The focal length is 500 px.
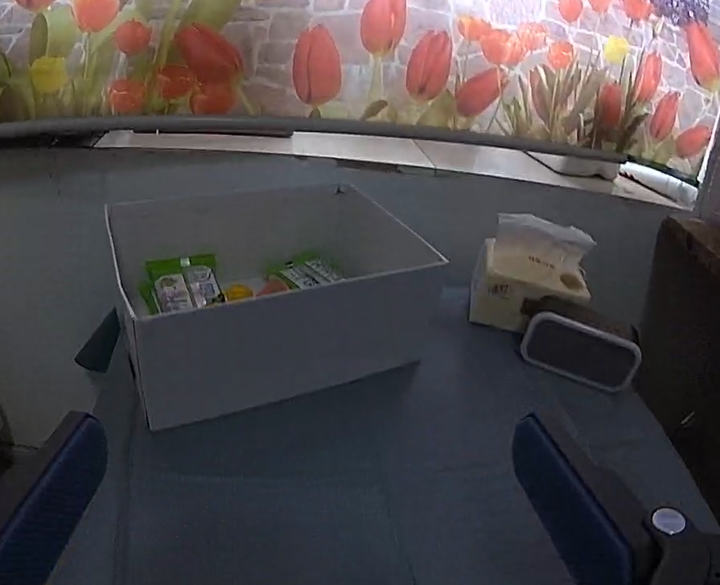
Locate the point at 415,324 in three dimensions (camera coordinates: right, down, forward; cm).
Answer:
(5.5, 3.2, 48.5)

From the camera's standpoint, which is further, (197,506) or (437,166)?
(437,166)

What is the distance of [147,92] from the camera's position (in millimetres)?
518

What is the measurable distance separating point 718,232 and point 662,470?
22.11 inches

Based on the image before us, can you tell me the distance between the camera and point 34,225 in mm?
612

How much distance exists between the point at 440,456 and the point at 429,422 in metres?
0.04

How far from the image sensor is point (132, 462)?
1.151ft

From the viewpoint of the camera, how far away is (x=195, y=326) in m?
0.35

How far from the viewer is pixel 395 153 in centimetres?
69.8

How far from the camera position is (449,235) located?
72.9 centimetres

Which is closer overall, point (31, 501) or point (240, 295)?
point (31, 501)

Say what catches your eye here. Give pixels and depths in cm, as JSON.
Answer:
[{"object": "blue-grey tabletop", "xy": [322, 559], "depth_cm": 31.8}, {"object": "snacks", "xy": [203, 284], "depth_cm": 50.1}, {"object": "open white box", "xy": [290, 352], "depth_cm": 41.3}]

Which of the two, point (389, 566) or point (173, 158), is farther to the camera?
point (173, 158)

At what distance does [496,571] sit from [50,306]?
73.2cm

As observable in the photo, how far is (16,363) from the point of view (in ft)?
2.43

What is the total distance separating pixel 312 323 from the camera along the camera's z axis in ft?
1.34

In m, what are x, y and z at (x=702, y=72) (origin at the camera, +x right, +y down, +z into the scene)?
(0.622, -0.376, 0.660)

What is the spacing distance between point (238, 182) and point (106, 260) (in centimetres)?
23.7
